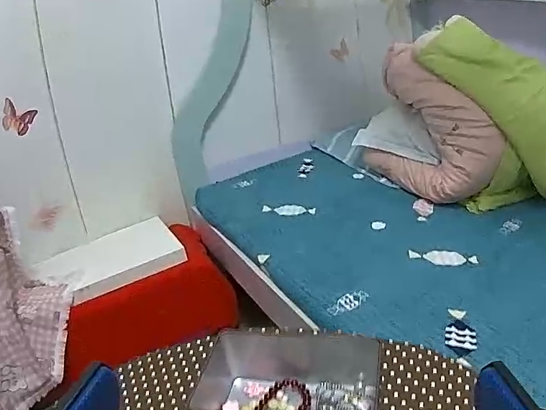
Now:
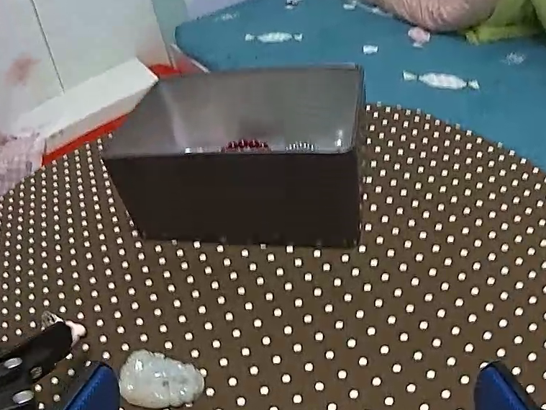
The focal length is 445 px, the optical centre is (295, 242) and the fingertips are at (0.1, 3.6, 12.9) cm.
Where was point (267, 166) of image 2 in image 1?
out of view
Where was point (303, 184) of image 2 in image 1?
out of view
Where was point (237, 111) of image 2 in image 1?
[280, 355]
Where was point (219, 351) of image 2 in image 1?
out of view
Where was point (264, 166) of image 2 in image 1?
out of view
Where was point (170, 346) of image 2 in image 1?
out of view
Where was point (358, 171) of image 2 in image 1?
out of view
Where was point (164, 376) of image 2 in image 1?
out of view
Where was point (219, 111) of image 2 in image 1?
[266, 353]
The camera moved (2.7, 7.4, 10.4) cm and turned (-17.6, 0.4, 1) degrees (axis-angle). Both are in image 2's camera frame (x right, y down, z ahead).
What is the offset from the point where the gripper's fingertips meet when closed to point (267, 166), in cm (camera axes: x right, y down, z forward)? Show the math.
Same point in image 1: out of view, so can't triangulate
Depth by eye ≈ 21.6 cm
Right of the camera = (x - centre x) · depth / focal length = (267 - 295) · 21.6 / 445 = -1.4 cm
Down from the camera = (y - centre y) · depth / focal length = (166 - 242) · 21.6 / 445 = -3.7 cm
Offset = (right, down, depth) - fingertips = (-1.4, -3.7, 21.6) - (0.1, 3.6, 12.9) = (-1.5, -7.3, 8.7) cm
If I closed now, would that point be between the fingertips? no
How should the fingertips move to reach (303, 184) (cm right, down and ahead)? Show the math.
Same point in image 1: out of view, so can't triangulate
Depth by eye ≈ 22.1 cm
Right of the camera = (x - centre x) · depth / focal length = (303 - 295) · 22.1 / 445 = 0.4 cm
Down from the camera = (y - centre y) · depth / focal length = (184 - 242) · 22.1 / 445 = -2.9 cm
Offset = (right, down, depth) - fingertips = (0.4, -2.9, 22.1) - (0.1, 3.6, 12.9) = (0.3, -6.5, 9.2) cm
If I closed now, would that point be between the fingertips? no
